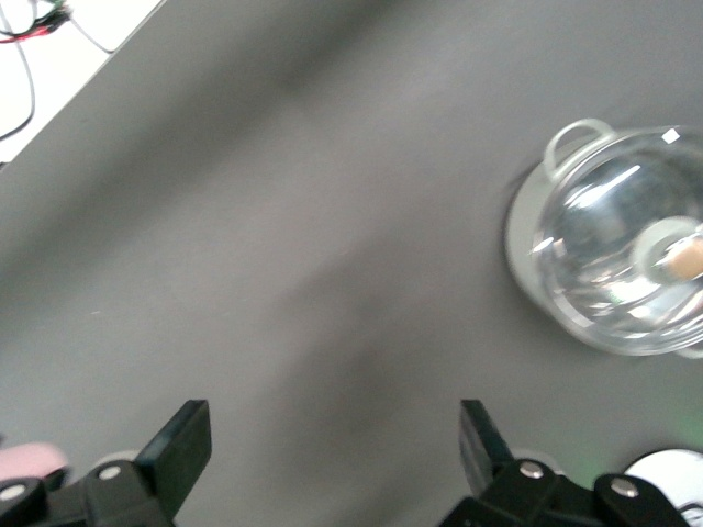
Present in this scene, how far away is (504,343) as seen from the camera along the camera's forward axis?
0.611 metres

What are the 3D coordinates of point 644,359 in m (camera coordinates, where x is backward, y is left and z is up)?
(-0.598, -0.411, -0.134)

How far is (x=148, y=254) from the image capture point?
24.81 inches

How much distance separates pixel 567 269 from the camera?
54.0 cm

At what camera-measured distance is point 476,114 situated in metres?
0.547

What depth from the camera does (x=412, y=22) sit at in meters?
0.531

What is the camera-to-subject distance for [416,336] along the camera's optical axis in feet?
2.037

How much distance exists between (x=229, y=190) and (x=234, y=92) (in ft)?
0.430

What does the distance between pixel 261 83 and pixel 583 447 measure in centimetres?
70.3

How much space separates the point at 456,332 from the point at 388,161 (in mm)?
260

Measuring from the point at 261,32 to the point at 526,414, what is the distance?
65.4 centimetres

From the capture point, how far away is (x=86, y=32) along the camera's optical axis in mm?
570

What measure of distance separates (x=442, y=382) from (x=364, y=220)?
269 mm

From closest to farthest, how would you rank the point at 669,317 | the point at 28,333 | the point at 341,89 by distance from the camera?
the point at 669,317
the point at 341,89
the point at 28,333

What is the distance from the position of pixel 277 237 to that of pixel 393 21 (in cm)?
32.1

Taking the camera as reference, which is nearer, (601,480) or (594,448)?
(601,480)

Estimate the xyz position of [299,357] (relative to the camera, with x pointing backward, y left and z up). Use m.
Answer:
(-0.645, 0.084, -0.140)

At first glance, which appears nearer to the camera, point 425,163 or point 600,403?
point 425,163

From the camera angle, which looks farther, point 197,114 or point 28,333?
point 28,333

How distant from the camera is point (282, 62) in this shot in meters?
0.555

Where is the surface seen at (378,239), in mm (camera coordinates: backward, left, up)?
(-595, -33, 35)

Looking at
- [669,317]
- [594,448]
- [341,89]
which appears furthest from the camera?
[594,448]

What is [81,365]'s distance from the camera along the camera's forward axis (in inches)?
26.87
